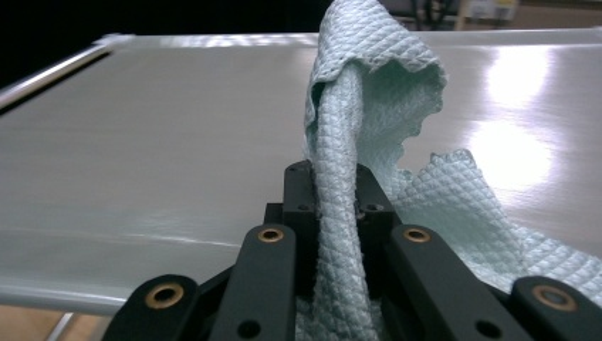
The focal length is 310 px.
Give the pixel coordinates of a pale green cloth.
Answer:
(341, 235)

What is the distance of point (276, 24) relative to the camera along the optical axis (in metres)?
1.382

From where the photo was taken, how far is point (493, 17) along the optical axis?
4.382 ft

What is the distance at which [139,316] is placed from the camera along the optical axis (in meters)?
0.050
